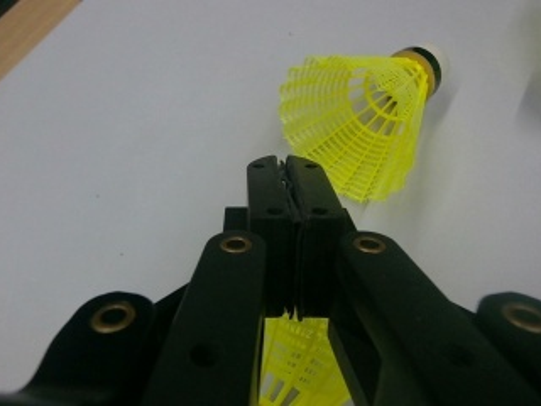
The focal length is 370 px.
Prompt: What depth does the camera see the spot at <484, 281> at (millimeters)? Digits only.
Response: 148

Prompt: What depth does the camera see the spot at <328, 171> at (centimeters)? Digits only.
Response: 17.3

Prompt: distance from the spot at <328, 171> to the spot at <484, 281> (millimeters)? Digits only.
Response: 78

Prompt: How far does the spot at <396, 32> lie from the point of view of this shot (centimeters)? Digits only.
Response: 21.1

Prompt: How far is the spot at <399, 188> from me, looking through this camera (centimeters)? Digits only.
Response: 16.0

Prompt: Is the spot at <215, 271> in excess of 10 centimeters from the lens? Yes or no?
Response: No.

